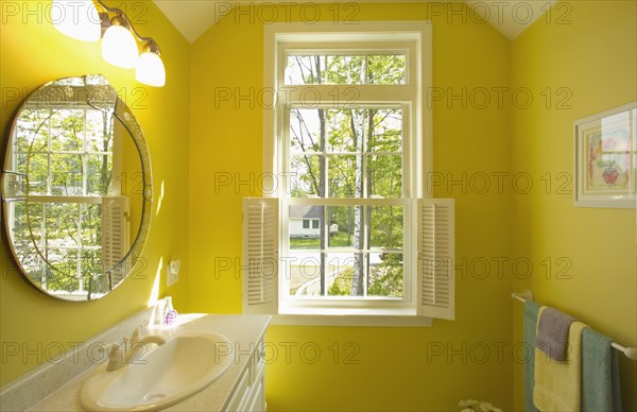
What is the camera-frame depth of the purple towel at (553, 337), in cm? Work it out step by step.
Opposite edges: (559, 310), (548, 357)
Physical size parallel to the image plane ≈ 19.8 cm
Size in the image = √((559 - 548)² + (357 - 310)²) = 48 px
Focal length ≈ 290 px
Depth = focal length · physical size / size in the image = 290 · 19.8 / 48 = 119.6 cm
